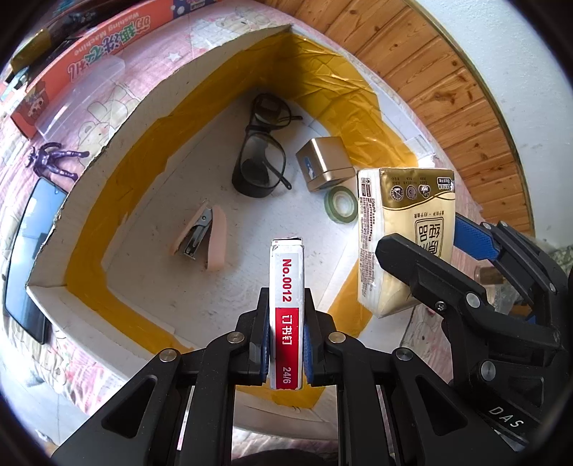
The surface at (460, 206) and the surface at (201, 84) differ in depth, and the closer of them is the surface at (201, 84).
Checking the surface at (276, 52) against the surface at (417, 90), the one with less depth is the surface at (276, 52).
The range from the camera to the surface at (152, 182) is 169 mm.
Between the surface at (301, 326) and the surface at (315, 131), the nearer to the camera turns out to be the surface at (301, 326).
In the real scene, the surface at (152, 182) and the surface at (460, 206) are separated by 680 mm, point to point.
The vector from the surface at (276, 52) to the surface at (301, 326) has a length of 259 mm.
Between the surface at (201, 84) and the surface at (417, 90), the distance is 525 mm.
